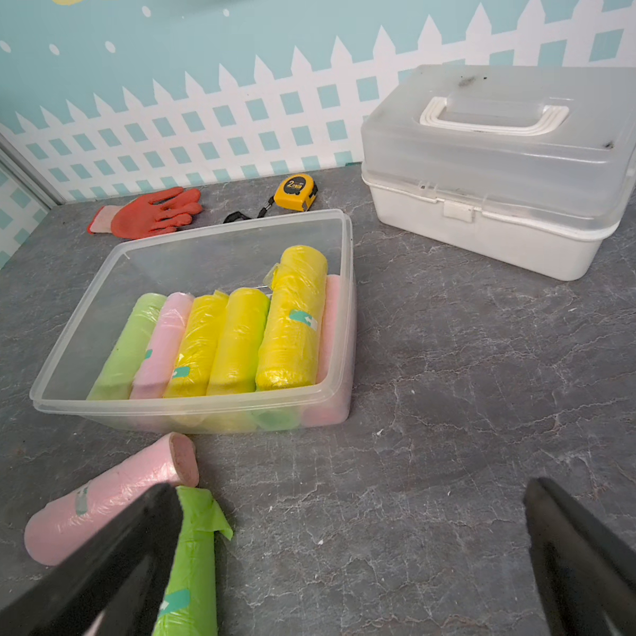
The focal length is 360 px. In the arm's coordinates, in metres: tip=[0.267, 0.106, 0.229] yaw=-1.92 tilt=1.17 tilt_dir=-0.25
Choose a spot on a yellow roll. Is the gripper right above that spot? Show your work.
Yellow roll: pixel (287, 354)
Spot straight below the gripper: (418, 584)
Error right in the picture ≈ -0.082 m
Error up in the picture ≈ 0.135 m
Picture right, in the arm's axes = (cos(yaw), sin(yaw)) = (cos(-1.92), sin(-1.92)) = (-0.342, -0.940)
Picture up, in the arm's axes = (-sin(yaw), cos(yaw)) = (0.940, -0.342)
Move = error right × picture right + error up × picture up = -0.082 × (-0.342, -0.940) + 0.135 × (0.940, -0.342) = (0.155, 0.031) m
Target = tip + move = (0.267, 0.106) + (0.155, 0.031) = (0.422, 0.137) m
Length of the move = √(0.155² + 0.031²) = 0.158 m
Lined up (within 0.02 m)? 0.158 ≥ 0.02, so no
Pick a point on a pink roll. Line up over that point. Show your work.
Pink roll: pixel (71, 518)
Spot straight below the gripper: (418, 584)
Error right in the picture ≈ -0.284 m
Error up in the picture ≈ 0.040 m
Picture right, in the arm's axes = (cos(yaw), sin(yaw)) = (cos(-1.92), sin(-1.92)) = (-0.342, -0.940)
Picture up, in the arm's axes = (-sin(yaw), cos(yaw)) = (0.940, -0.342)
Move = error right × picture right + error up × picture up = -0.284 × (-0.342, -0.940) + 0.040 × (0.940, -0.342) = (0.135, 0.253) m
Target = tip + move = (0.267, 0.106) + (0.135, 0.253) = (0.402, 0.359) m
Length of the move = √(0.135² + 0.253²) = 0.287 m
Already lined up (within 0.02 m)? 0.287 ≥ 0.02, so no
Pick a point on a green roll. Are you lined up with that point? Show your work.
Green roll: pixel (114, 382)
Spot straight below the gripper: (418, 584)
Error right in the picture ≈ -0.295 m
Error up in the picture ≈ 0.158 m
Picture right, in the arm's axes = (cos(yaw), sin(yaw)) = (cos(-1.92), sin(-1.92)) = (-0.342, -0.940)
Picture up, in the arm's axes = (-sin(yaw), cos(yaw)) = (0.940, -0.342)
Move = error right × picture right + error up × picture up = -0.295 × (-0.342, -0.940) + 0.158 × (0.940, -0.342) = (0.249, 0.223) m
Target = tip + move = (0.267, 0.106) + (0.249, 0.223) = (0.516, 0.329) m
Length of the move = √(0.249² + 0.223²) = 0.334 m
Lined up (within 0.02 m)? 0.334 ≥ 0.02, so no
